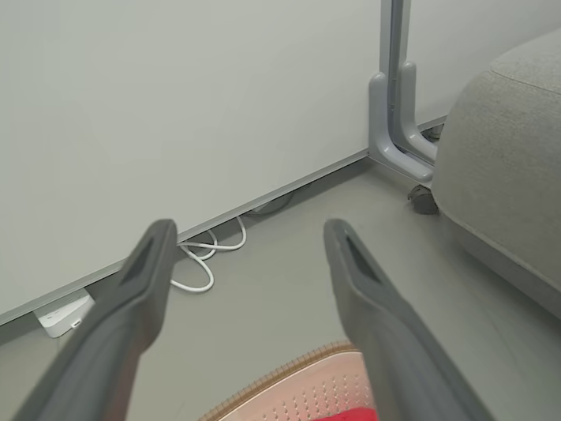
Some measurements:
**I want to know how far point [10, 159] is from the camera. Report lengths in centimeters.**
Depth: 52 centimeters.

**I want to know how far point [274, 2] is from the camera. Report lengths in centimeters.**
Depth: 59 centimeters.

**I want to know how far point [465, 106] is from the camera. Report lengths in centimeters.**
Depth: 53 centimeters.

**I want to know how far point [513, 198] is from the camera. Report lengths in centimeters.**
Depth: 49 centimeters.

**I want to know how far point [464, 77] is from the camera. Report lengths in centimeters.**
Depth: 90 centimeters.

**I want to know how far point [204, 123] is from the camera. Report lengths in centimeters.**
Depth: 64 centimeters.

